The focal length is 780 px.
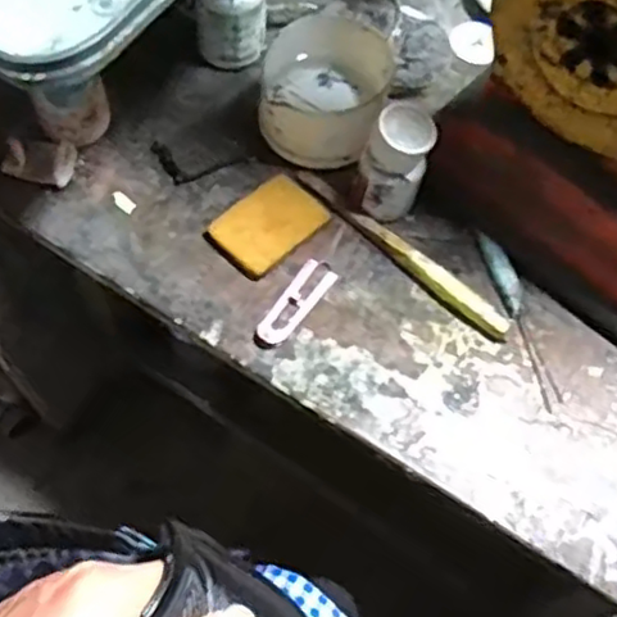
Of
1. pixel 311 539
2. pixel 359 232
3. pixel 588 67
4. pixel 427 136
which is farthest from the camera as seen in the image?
pixel 311 539

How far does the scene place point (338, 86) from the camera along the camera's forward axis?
0.58 metres

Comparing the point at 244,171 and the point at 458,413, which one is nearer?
the point at 458,413

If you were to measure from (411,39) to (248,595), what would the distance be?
45.9cm

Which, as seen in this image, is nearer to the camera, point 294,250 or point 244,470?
point 294,250

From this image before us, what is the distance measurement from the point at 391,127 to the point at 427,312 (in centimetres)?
12.2

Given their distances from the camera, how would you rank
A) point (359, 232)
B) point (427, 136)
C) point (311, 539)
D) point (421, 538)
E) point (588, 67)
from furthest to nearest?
point (311, 539)
point (421, 538)
point (359, 232)
point (427, 136)
point (588, 67)

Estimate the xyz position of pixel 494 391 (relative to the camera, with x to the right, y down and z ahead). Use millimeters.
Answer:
(116, 52, 491)

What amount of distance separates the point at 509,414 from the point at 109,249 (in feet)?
0.92

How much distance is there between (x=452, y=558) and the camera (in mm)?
701

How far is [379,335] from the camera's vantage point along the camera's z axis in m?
0.50

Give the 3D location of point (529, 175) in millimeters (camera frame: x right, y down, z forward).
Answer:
(137, -83, 488)

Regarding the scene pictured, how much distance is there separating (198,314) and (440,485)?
0.18 meters

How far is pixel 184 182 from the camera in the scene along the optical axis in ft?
1.76

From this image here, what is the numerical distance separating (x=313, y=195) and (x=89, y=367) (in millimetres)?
409

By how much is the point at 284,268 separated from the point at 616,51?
0.23m

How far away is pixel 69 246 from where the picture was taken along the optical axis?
51.5cm

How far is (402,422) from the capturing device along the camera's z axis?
478 mm

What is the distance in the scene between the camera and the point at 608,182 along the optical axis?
1.490 feet

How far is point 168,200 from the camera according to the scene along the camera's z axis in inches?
20.99

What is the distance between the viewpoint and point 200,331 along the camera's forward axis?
19.47 inches

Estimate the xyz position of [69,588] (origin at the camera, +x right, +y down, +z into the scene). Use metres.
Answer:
(-0.071, 0.084, 0.231)

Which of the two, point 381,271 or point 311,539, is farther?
point 311,539
